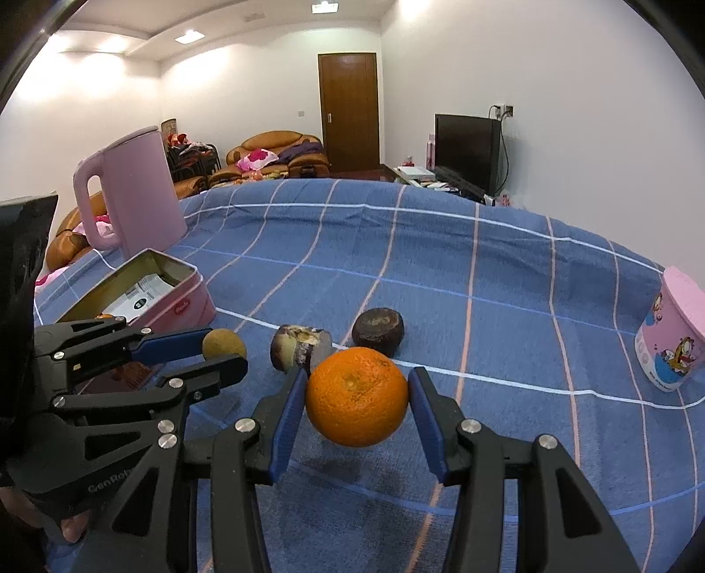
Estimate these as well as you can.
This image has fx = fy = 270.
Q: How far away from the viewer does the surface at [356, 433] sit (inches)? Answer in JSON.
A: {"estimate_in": 3.9}
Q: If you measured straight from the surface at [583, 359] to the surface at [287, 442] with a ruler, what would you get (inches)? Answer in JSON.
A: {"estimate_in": 9.0}
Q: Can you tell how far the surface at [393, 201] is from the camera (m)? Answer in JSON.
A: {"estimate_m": 0.291}
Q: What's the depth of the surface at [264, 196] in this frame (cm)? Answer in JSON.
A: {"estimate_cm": 35.5}
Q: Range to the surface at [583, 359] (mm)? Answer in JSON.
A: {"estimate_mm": 163}
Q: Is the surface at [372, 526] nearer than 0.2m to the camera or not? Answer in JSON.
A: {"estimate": true}
